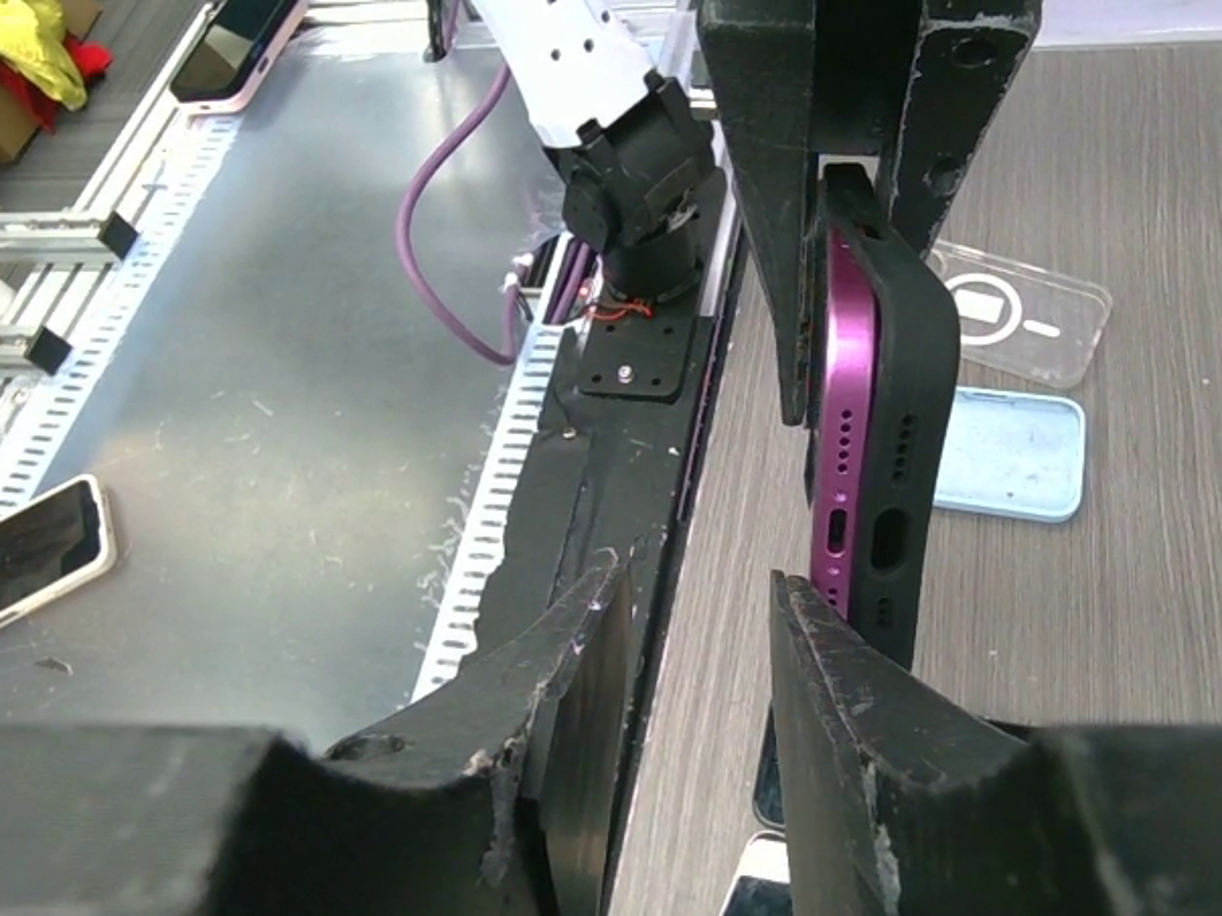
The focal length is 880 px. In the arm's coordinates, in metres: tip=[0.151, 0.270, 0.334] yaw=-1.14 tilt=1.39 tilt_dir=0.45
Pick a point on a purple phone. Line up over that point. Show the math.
Purple phone: pixel (850, 329)
Spot straight below the gripper: (798, 838)
Gap right in the picture: about 0.028 m
Gap up in the picture: about 0.027 m
Picture right, in the arm's axes = (cos(yaw), sin(yaw)) = (cos(-1.14), sin(-1.14)) = (0.418, -0.909)
Picture up, in the arm's axes = (-sin(yaw), cos(yaw)) = (0.909, 0.418)
Move = gap right * picture right + gap up * picture up = 0.028 * (0.418, -0.909) + 0.027 * (0.909, 0.418) = (0.036, -0.014) m
Goal = tip + move = (0.151, 0.270) + (0.036, -0.014) = (0.187, 0.256) m
Length of the move = sqrt(0.036^2 + (-0.014)^2) = 0.039 m
Lined up before the move (within 0.02 m)? 0.039 >= 0.02, so no
